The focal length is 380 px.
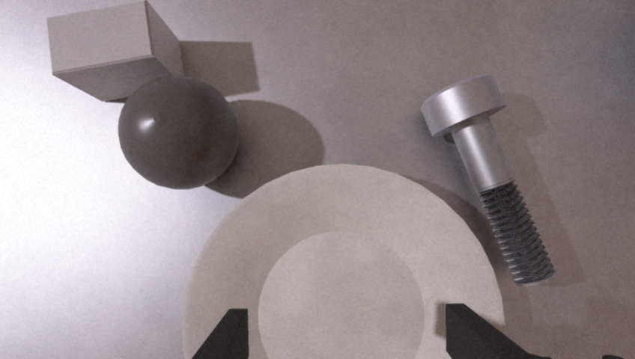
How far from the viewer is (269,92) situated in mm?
218

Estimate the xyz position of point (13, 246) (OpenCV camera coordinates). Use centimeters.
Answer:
(-16.9, 3.7, 21.1)

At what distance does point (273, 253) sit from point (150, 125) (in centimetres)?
8.9

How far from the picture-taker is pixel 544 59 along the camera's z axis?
0.218 meters

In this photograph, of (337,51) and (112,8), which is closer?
(112,8)

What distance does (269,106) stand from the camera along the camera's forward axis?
21.7 cm

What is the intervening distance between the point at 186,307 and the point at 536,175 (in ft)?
0.652

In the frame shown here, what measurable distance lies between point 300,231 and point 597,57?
7.72 inches

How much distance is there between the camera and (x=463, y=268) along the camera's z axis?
0.191 meters

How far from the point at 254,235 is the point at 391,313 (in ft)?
0.273

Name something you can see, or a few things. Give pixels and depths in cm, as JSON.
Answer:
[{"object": "plate", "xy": [340, 268], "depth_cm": 20.3}, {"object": "block", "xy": [112, 49], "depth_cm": 17.7}, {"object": "ball", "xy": [178, 132], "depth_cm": 16.1}, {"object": "bolt", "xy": [490, 171], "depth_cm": 18.3}]

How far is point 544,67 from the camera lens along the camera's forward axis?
0.712ft

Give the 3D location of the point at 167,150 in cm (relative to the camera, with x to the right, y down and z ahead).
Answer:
(-6.4, -1.2, 16.2)

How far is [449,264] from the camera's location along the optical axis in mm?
193

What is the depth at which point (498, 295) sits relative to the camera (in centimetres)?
18.4

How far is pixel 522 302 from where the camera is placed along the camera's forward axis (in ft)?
0.668

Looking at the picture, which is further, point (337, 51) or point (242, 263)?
point (337, 51)
